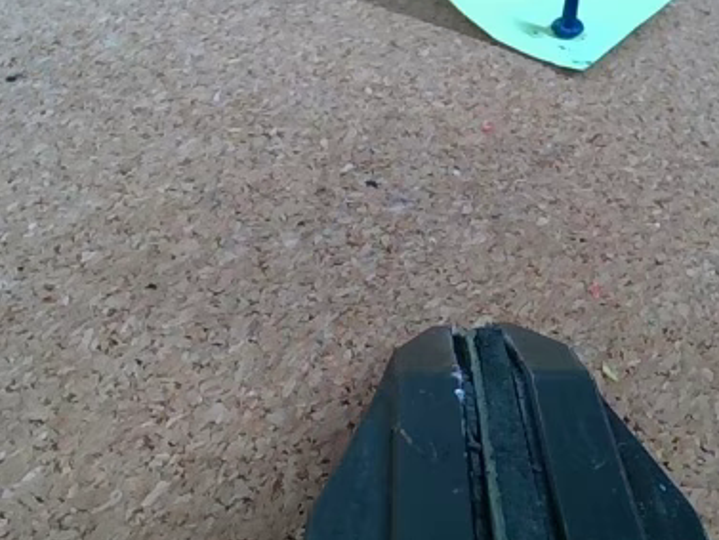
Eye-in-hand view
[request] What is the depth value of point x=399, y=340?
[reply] Point x=399, y=340 sits about 11.1 cm away.
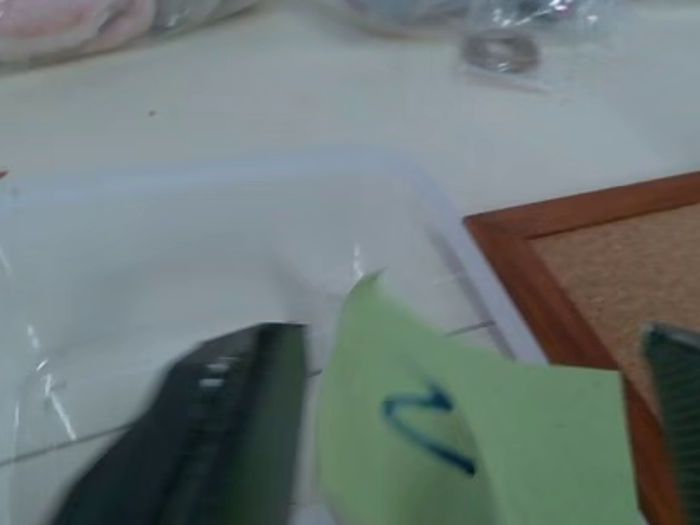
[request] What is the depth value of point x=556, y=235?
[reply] Point x=556, y=235 sits about 26.8 cm away.
